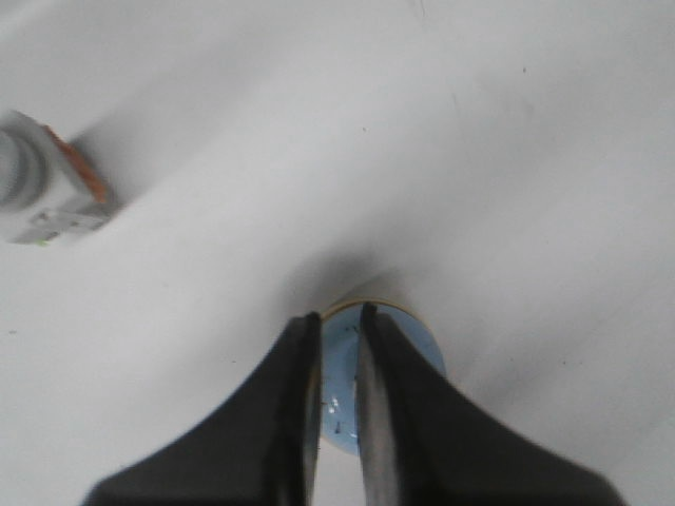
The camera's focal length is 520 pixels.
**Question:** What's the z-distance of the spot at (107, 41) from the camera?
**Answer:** Looks like 224 mm.

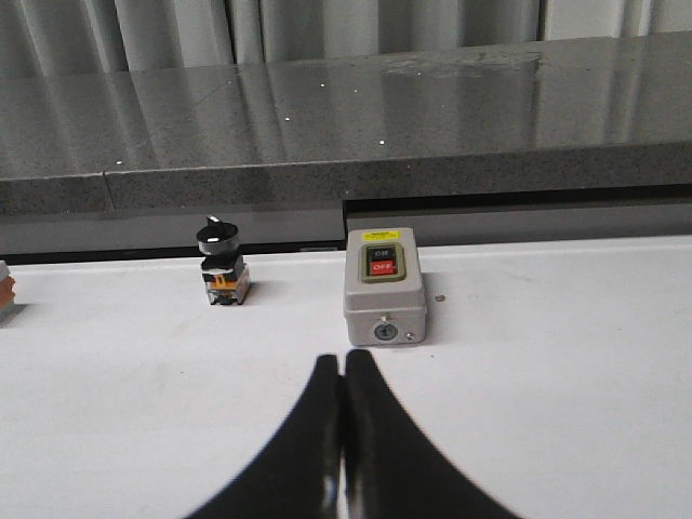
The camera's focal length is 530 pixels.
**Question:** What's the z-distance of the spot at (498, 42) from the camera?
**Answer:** Looks like 1037 mm.

